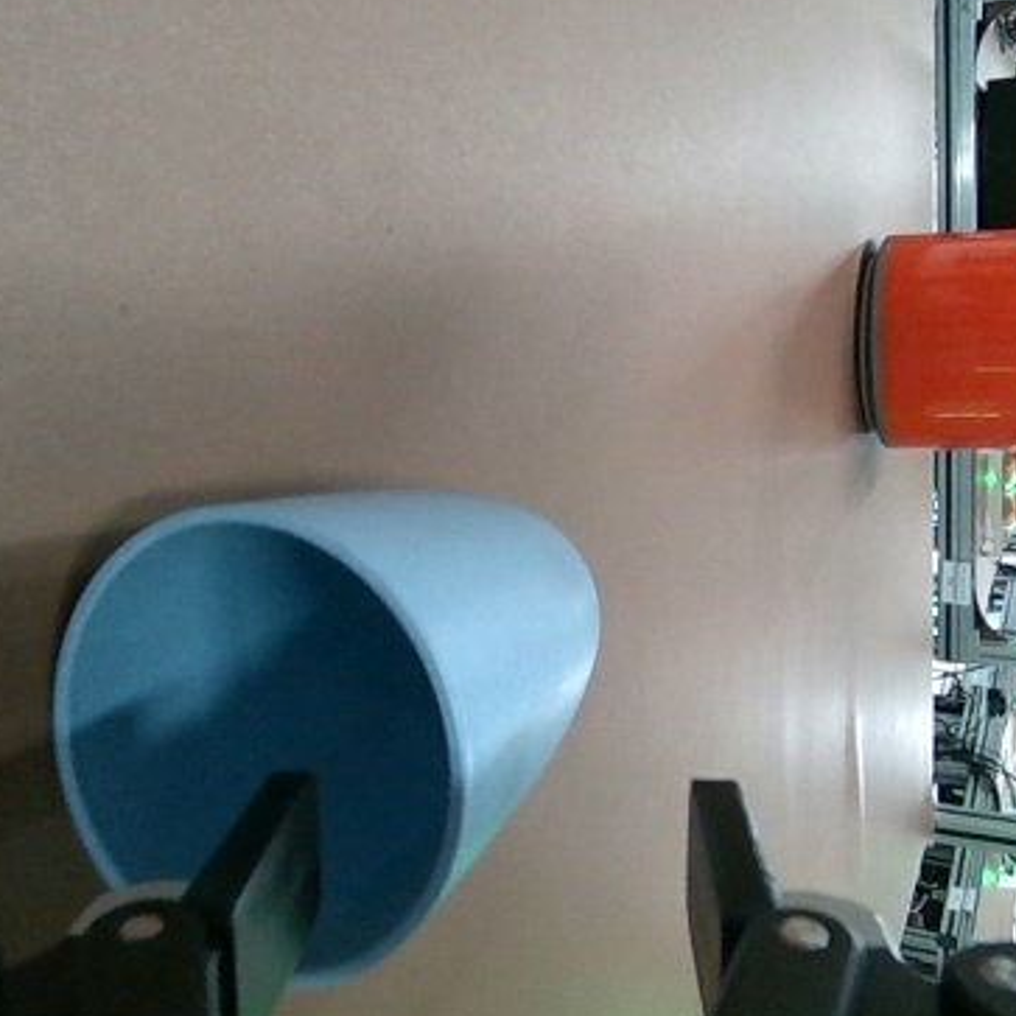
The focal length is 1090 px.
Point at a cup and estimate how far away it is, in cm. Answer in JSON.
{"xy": [292, 636], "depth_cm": 22.7}
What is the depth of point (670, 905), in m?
0.486
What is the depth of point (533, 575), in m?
0.223
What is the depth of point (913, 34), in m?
1.150
